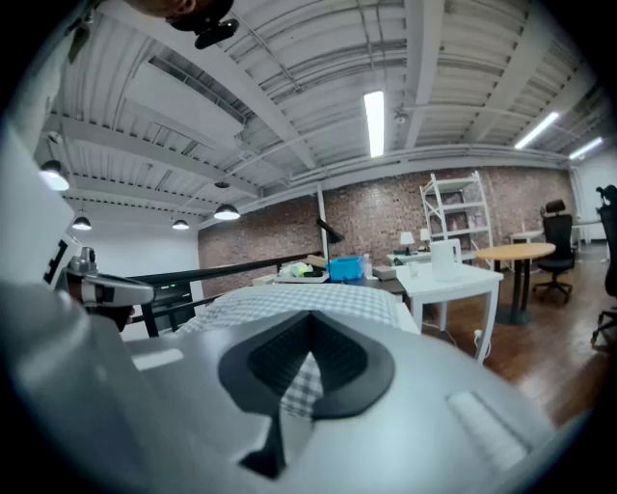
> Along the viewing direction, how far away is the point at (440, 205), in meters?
1.806 meters
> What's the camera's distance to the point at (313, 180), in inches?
130.7 inches
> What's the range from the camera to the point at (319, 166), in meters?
3.080 meters
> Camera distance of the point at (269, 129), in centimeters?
196.0 centimeters
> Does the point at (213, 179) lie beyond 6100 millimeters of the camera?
Nope
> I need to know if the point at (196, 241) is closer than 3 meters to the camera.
Nope
